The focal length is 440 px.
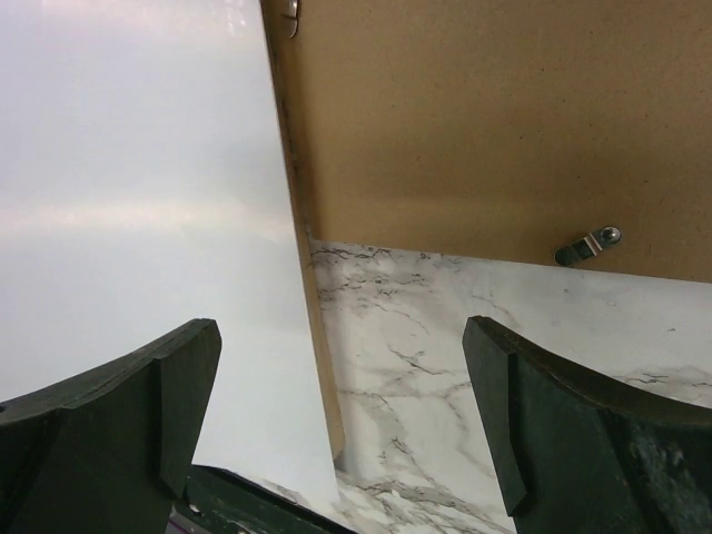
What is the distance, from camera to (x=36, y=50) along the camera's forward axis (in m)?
0.237

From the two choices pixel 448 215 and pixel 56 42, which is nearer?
pixel 448 215

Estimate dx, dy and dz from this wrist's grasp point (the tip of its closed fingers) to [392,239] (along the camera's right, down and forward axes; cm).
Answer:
(2.1, -3.3, 4.4)

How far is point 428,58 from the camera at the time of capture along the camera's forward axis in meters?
0.150

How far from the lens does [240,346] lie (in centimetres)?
27.2

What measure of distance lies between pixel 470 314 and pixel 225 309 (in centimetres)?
14.6

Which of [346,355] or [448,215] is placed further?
[346,355]

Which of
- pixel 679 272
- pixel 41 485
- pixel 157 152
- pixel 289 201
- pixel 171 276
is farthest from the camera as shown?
pixel 171 276

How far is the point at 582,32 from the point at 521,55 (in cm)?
1.8

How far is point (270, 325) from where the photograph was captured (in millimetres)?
250

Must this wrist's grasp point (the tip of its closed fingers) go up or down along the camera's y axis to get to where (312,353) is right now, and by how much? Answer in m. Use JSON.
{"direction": "down", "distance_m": 0.028}

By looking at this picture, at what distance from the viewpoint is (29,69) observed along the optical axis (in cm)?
24.6

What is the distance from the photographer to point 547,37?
0.131 meters

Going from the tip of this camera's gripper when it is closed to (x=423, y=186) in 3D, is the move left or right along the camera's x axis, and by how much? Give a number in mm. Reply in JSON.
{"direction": "right", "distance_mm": 32}

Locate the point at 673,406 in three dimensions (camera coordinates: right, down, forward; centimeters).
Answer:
(5.2, 2.3, 7.2)

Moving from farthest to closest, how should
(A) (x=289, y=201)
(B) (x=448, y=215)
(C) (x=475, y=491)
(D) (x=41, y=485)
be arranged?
(C) (x=475, y=491)
(A) (x=289, y=201)
(B) (x=448, y=215)
(D) (x=41, y=485)

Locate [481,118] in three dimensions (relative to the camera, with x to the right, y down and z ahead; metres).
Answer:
(0.042, -0.052, 0.151)

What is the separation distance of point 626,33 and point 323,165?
0.117 m

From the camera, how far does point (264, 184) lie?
0.210 m

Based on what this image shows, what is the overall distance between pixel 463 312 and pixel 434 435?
88 millimetres

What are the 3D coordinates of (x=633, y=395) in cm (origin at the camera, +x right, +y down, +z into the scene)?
(5.0, 2.3, 7.9)

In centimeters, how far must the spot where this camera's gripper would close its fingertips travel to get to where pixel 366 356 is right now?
9.7

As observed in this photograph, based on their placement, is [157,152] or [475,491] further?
[475,491]

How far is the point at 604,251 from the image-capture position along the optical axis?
0.152m

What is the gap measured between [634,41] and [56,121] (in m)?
0.286

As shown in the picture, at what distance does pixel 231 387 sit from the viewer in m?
0.298

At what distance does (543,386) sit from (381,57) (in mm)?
126
